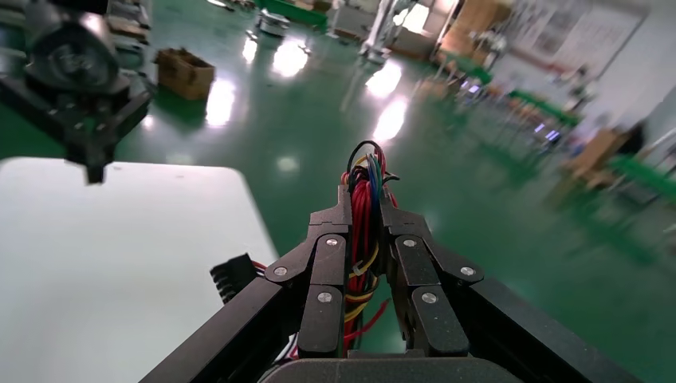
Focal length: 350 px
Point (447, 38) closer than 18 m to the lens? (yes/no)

Yes.

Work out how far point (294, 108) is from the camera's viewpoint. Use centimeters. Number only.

344.0

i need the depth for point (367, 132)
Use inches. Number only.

142.1

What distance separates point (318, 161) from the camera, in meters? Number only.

2.738

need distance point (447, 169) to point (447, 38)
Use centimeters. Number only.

601.2

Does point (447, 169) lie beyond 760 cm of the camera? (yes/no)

No.

